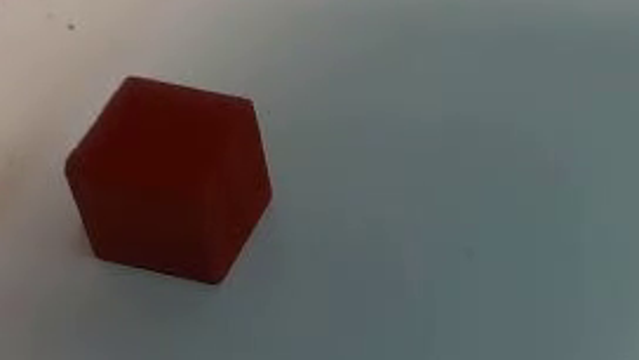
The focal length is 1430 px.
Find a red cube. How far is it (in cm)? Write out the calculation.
Location: (170, 180)
Edges: (69, 159), (270, 199)
Apparent size = sqrt((270 - 69)^2 + (199 - 159)^2) = 205 px
Actual size ≈ 7.5 cm
Distance = focal length * actual size / apparent size = 1430 * 7.5 / 205 = 52.3 cm
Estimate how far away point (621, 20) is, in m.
0.614
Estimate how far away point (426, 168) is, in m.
0.557
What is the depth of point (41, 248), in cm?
53.4
